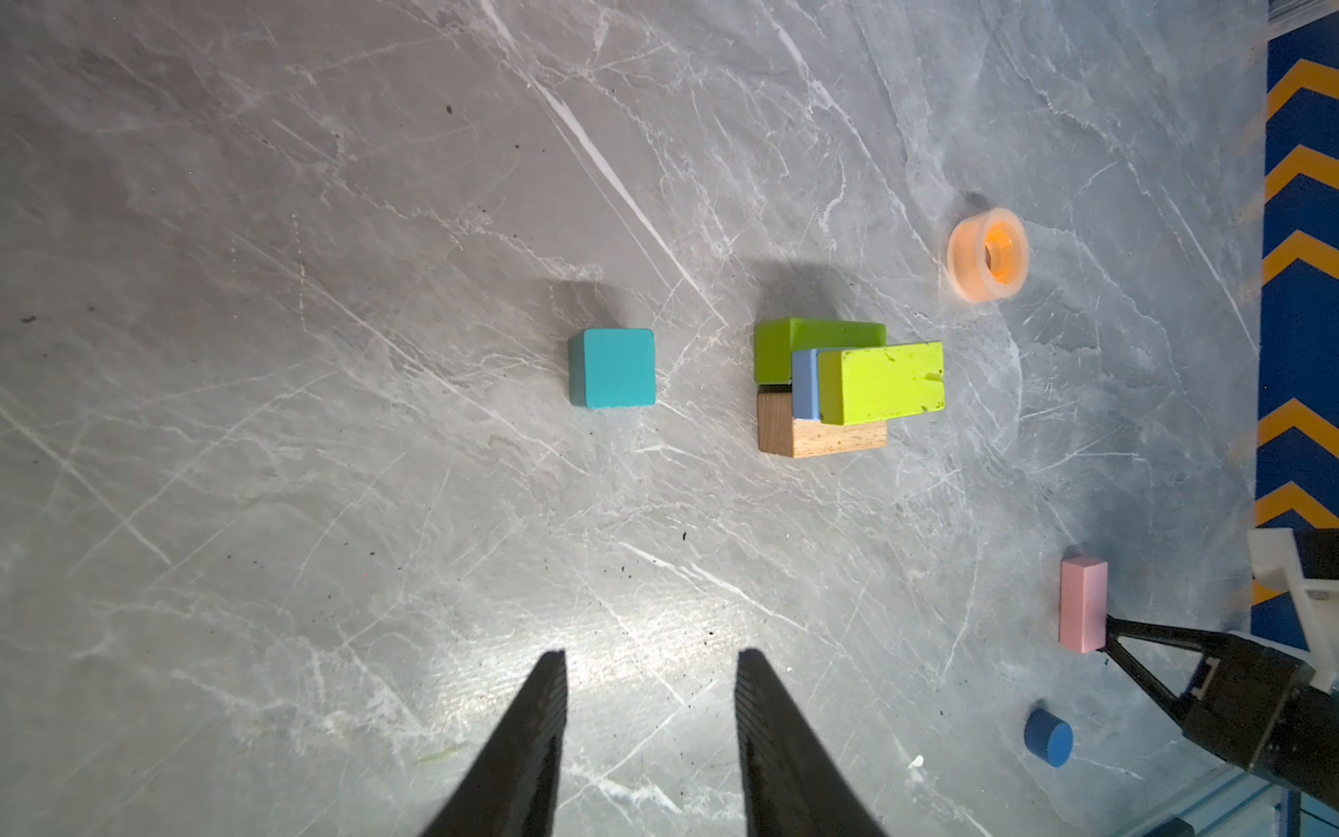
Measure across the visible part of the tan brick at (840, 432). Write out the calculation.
Actual size ~ 7.0 cm
Opposite edges: (756, 417), (888, 442)
Size in the image = sqrt((888 - 756)**2 + (442 - 417)**2) = 134 px
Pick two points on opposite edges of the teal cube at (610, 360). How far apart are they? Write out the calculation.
Actual size ~ 2.9 cm
Opposite edges: (610, 329), (612, 407)
Size in the image = sqrt((612 - 610)**2 + (407 - 329)**2) = 78 px
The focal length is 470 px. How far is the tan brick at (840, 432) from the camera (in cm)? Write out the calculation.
Distance = focal length * actual size / size in the image = 470 * 7.0 / 134 = 24.6 cm
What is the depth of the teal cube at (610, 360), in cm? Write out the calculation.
Distance = focal length * actual size / size in the image = 470 * 2.9 / 78 = 17.5 cm
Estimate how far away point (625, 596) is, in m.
0.226
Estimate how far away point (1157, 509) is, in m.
0.401
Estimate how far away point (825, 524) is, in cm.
26.9
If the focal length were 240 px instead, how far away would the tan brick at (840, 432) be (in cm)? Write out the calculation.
Distance = focal length * actual size / size in the image = 240 * 7.0 / 134 = 12.5 cm
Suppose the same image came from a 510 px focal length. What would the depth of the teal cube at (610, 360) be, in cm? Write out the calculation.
Distance = focal length * actual size / size in the image = 510 * 2.9 / 78 = 19.0 cm
